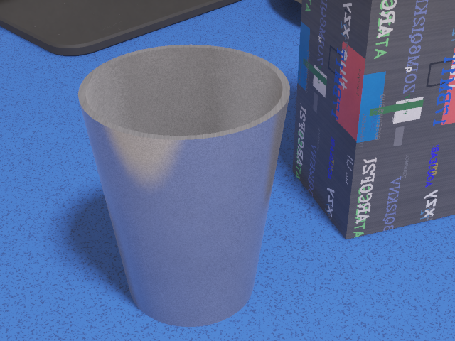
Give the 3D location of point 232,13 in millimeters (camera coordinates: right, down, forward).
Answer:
(5, -143, 666)

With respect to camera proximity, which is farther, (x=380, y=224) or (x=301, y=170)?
(x=301, y=170)

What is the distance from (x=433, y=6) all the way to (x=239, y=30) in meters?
0.318

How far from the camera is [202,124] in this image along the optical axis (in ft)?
1.153

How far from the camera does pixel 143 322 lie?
337mm

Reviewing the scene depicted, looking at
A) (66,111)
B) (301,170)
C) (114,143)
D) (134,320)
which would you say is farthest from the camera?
(66,111)

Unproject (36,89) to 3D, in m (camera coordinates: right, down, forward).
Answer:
(-0.140, -0.060, 0.537)

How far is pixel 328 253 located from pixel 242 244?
0.266 feet

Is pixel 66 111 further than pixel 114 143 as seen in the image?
Yes

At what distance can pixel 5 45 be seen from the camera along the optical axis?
0.604 metres

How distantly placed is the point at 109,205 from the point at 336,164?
0.422 feet

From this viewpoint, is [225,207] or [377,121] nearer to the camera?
[225,207]

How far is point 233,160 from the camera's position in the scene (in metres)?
0.278

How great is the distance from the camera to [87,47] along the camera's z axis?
58.4 cm

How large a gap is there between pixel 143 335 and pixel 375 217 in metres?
0.137

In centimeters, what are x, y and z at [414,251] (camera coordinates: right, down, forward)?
(9.7, 4.2, 38.0)

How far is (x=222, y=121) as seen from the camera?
1.141 ft

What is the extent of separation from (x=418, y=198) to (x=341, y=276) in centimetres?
6.4

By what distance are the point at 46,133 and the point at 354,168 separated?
22.0 centimetres

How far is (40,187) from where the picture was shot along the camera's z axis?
0.429 meters

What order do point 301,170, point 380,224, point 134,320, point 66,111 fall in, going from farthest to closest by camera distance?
1. point 66,111
2. point 301,170
3. point 380,224
4. point 134,320

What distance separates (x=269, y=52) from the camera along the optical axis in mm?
592

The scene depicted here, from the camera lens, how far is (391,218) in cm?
39.0
